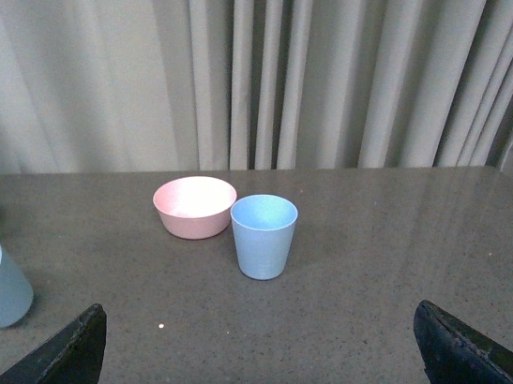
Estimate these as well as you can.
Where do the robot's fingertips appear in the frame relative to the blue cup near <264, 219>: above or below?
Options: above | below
below
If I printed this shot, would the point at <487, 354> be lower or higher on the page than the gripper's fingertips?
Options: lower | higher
lower
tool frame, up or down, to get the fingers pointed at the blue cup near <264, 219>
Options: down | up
down
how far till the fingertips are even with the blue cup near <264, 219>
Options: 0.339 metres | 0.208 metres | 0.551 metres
0.339 metres
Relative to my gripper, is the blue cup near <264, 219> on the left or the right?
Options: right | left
right
